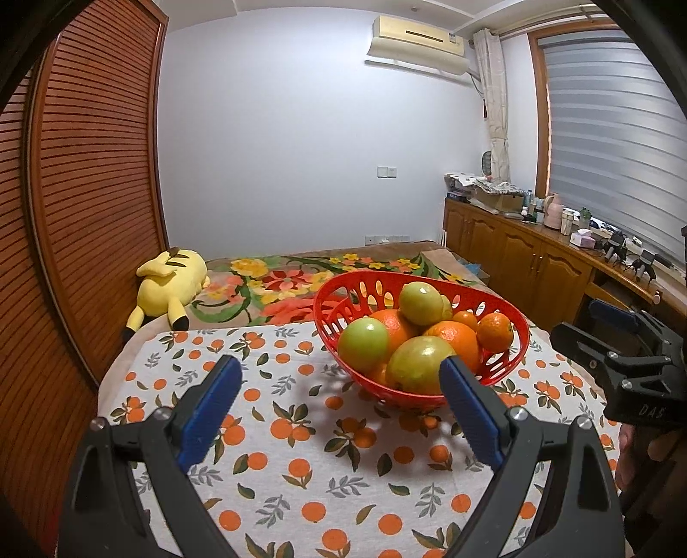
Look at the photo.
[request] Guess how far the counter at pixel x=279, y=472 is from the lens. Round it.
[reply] I'd estimate 20cm.
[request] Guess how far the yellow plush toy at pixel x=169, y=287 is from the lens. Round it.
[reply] I'd estimate 79cm.
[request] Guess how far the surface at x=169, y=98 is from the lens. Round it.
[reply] I'd estimate 136cm.
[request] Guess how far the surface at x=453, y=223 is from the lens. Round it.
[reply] I'd estimate 216cm.
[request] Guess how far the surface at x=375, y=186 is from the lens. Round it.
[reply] I'd estimate 209cm.
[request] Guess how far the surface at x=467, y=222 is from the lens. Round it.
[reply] I'd estimate 195cm.
